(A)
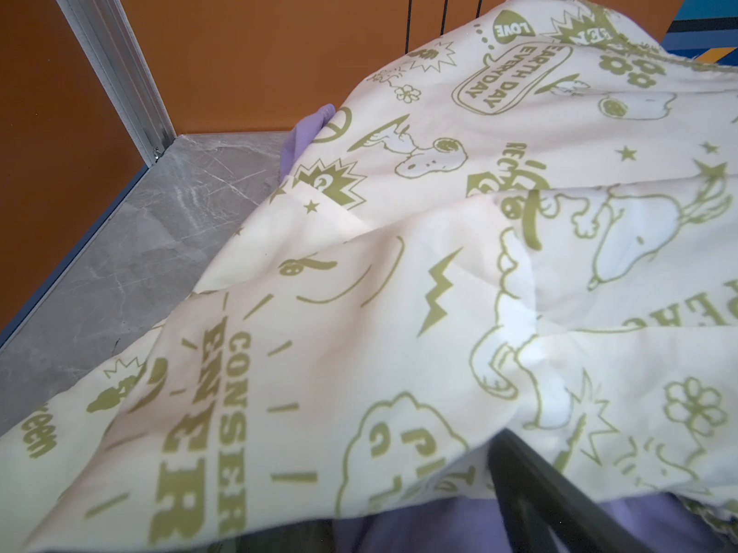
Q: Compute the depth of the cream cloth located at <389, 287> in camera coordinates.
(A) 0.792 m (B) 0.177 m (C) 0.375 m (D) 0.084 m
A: D
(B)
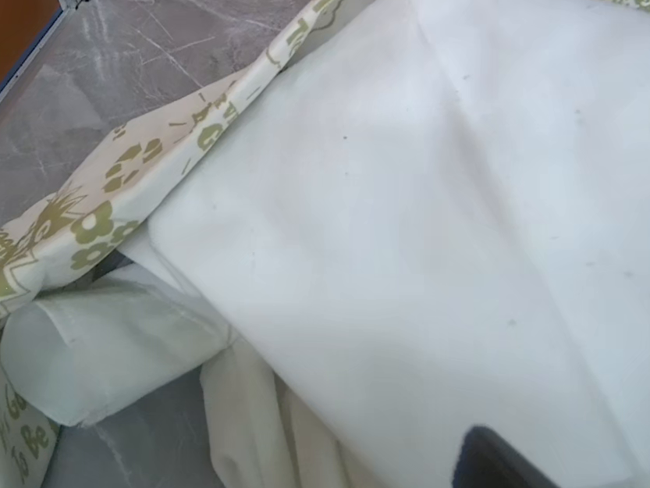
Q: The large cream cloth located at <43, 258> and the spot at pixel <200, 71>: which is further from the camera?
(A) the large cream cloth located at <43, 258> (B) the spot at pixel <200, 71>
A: B
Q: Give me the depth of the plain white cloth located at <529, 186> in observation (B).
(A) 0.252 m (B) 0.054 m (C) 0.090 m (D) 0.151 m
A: D
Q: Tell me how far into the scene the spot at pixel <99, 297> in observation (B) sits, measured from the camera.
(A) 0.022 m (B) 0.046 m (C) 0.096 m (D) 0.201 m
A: D
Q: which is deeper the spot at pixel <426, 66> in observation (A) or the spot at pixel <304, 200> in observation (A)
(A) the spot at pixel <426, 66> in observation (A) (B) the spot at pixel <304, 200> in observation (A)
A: A
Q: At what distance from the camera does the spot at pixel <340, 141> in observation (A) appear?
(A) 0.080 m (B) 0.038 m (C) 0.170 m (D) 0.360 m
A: C
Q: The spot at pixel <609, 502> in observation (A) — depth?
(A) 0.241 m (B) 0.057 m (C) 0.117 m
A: C
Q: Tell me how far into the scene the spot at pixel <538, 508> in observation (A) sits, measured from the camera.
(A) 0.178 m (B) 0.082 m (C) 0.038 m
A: B
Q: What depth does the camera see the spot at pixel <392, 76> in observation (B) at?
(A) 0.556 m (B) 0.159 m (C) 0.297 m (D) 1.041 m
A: B
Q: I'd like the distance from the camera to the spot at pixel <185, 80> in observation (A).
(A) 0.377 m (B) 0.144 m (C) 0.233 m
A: A
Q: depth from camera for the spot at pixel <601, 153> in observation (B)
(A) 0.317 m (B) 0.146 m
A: B
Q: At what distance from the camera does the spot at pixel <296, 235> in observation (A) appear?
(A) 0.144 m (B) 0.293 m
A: A
